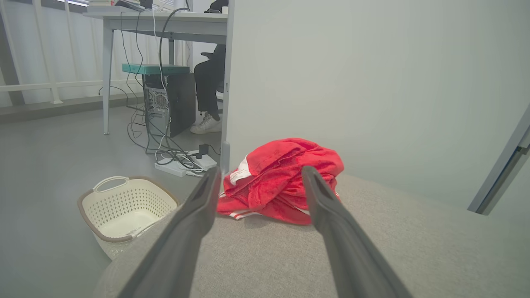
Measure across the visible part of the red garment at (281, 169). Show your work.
Real span ≈ 12.0 cm
Edge pixels: (277, 219), (285, 138)
Span in pixels = √((285 - 277)² + (219 - 138)²) = 81 px
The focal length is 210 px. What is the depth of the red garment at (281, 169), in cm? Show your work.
Depth = focal length × real span / span in pixels = 210 × 12.0 / 81 = 31.1 cm
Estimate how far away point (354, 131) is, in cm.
70.3
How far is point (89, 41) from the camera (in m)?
1.539
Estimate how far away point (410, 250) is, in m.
0.272
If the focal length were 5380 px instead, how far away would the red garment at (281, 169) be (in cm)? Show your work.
Depth = focal length × real span / span in pixels = 5380 × 12.0 / 81 = 797.0 cm
